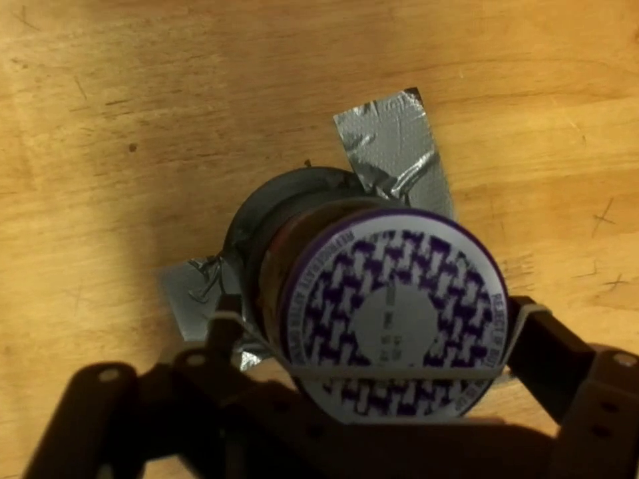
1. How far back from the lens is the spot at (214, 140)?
0.252 m
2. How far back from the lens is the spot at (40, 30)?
0.232 m
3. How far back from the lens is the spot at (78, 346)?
0.252 m
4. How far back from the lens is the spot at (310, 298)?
0.137 m
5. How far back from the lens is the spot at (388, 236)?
0.138 m
